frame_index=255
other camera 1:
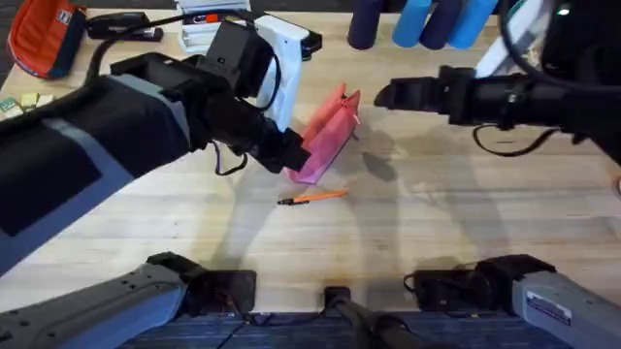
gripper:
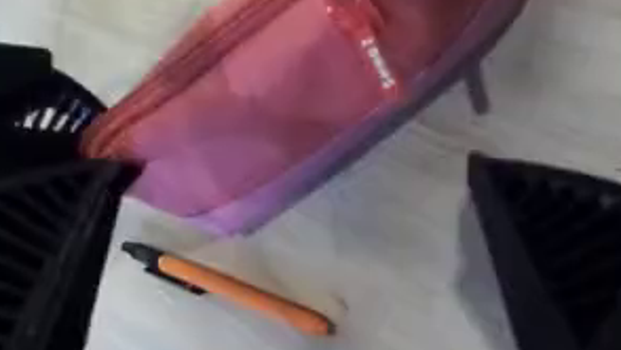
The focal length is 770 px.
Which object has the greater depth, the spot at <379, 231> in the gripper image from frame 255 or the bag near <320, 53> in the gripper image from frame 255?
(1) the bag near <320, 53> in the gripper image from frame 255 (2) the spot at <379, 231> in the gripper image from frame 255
(2)
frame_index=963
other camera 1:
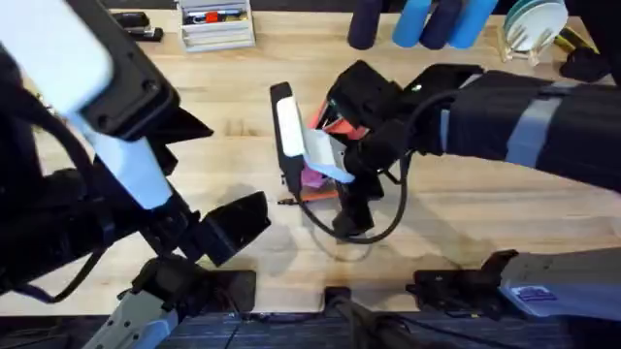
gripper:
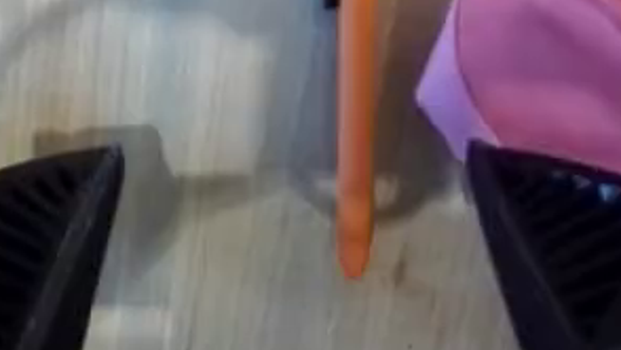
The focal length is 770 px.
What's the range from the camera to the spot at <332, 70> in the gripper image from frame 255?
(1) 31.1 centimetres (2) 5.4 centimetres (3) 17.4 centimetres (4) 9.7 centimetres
(1)
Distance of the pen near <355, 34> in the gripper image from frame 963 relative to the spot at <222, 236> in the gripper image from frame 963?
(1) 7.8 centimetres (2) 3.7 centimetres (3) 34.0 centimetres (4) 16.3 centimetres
(1)
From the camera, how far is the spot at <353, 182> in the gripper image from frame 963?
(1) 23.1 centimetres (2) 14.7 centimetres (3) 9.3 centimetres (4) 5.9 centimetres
(1)
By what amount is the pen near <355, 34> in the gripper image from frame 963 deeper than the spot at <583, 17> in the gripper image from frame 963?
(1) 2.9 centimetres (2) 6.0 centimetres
(2)
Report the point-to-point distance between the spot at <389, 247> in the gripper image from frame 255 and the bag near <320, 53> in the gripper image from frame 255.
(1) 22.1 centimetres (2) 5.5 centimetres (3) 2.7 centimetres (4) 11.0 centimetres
(4)
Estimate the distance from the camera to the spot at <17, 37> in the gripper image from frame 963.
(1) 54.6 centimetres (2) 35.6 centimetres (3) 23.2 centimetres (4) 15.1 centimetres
(3)
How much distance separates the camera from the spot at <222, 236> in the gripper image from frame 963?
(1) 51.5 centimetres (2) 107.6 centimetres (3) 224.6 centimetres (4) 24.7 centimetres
(4)
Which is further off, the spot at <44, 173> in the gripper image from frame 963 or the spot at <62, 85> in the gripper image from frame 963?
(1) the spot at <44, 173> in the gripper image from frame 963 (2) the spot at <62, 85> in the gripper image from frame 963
(2)
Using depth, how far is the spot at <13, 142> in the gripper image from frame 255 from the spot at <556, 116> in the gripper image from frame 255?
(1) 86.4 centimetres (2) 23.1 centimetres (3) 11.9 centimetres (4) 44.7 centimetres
(2)
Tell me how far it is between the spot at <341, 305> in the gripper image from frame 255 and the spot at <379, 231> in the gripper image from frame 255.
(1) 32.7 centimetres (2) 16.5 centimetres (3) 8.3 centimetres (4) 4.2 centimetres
(4)
